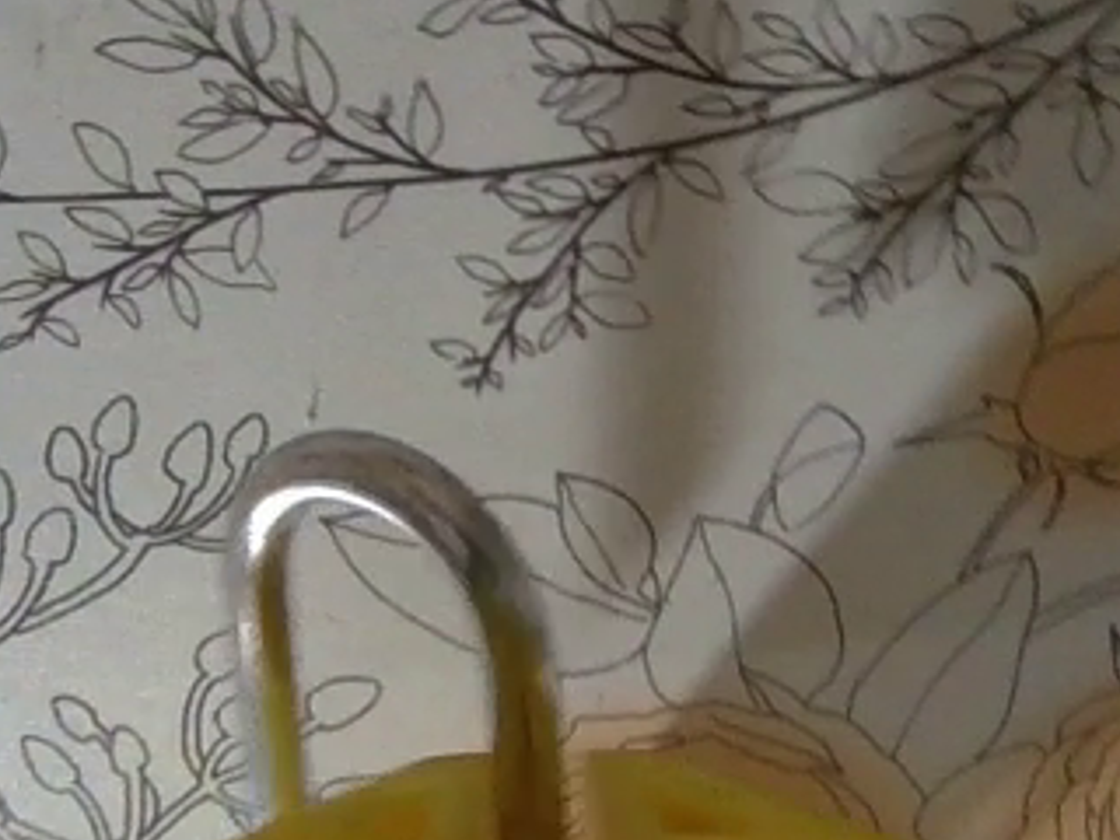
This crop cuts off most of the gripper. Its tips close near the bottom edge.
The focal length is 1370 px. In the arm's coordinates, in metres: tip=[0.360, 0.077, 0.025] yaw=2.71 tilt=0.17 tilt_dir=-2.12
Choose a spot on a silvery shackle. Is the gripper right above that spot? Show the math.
Silvery shackle: at (397, 530)
Where the gripper would land: (536, 731)
Gap right in the image ≈ -0.011 m
Gap up in the image ≈ 0.016 m
Image right, in the arm's axes = (cos(yaw), sin(yaw)) = (cos(2.71), sin(2.71)) = (-0.908, 0.418)
Image up, in the arm's axes = (-sin(yaw), cos(yaw)) = (-0.418, -0.908)
Move = gap right * image right + gap up * image up = -0.011 * (-0.908, 0.418) + 0.016 * (-0.418, -0.908) = (0.003, -0.019) m
New position = tip + move = (0.360, 0.077) + (0.003, -0.019) = (0.363, 0.058) m
Distance to move = sqrt(0.003^2 + (-0.019)^2) = 0.019 m
Lined up (within 0.02 m)? 0.019 < 0.02, so yes
